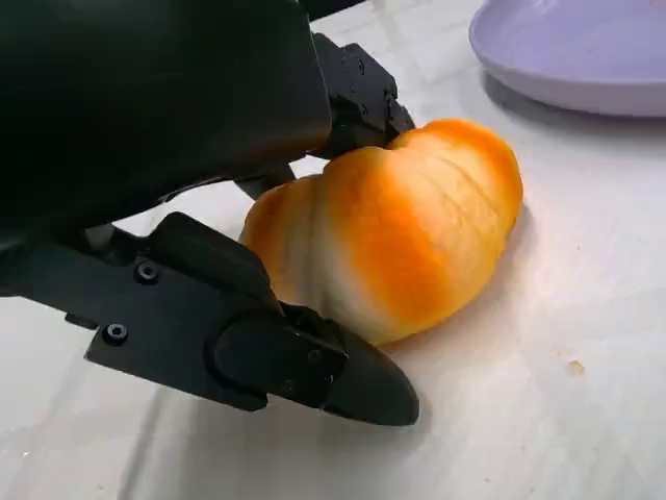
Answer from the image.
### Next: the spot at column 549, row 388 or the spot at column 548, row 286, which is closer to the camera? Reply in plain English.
It looks like the spot at column 549, row 388 is nearer.

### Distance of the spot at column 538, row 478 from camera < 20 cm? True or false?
True

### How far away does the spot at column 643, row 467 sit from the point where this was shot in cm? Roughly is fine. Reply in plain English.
Around 10 cm.

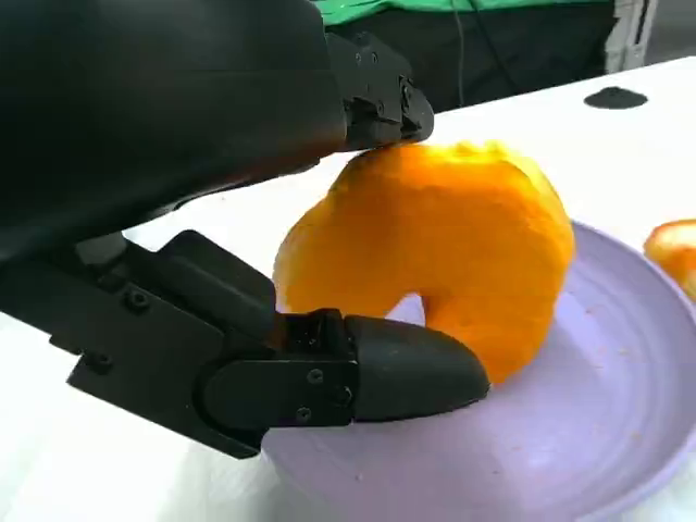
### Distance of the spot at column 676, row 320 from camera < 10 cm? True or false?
False

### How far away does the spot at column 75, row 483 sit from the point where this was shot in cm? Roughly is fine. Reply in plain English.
Around 20 cm.

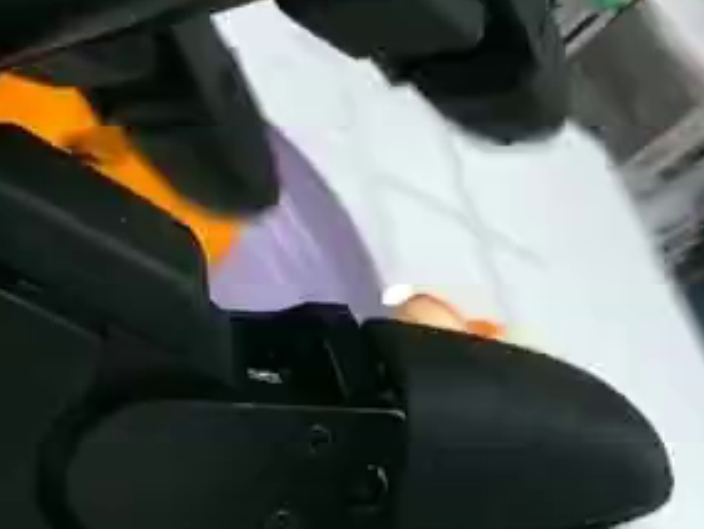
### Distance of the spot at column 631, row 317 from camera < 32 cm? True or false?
False

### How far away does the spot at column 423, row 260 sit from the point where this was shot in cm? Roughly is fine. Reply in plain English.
Around 53 cm.

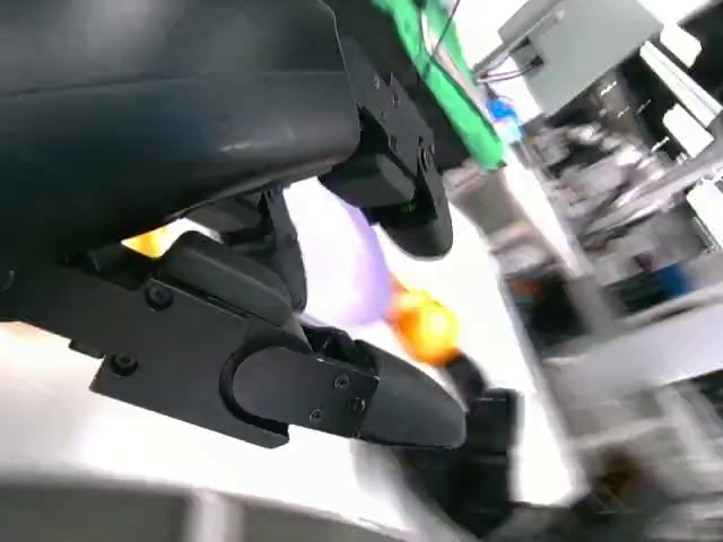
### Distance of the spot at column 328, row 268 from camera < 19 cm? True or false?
False

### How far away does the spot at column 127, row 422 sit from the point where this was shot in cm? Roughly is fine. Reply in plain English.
Around 22 cm.

